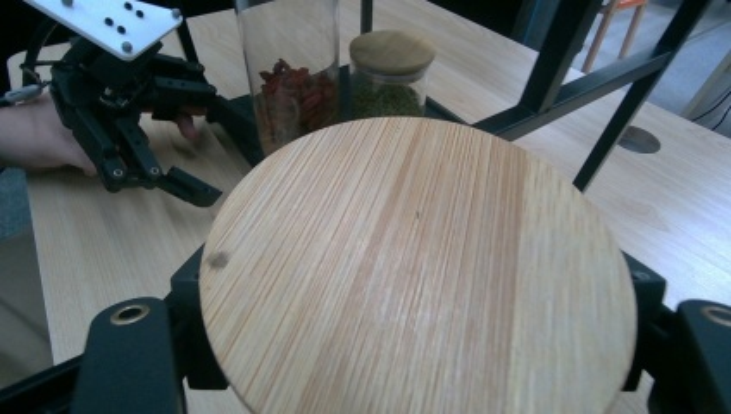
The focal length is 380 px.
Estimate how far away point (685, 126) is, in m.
0.405
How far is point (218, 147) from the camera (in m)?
0.359
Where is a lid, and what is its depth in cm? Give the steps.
Position in the image: (418, 266)
Opposite edges: (200, 265), (626, 265)
Size in the image = 626 - 200 = 426 px
True size ≈ 7.7 cm
Depth = focal length × true size / size in the image = 380 × 7.7 / 426 = 6.9 cm
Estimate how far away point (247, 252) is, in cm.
7.0
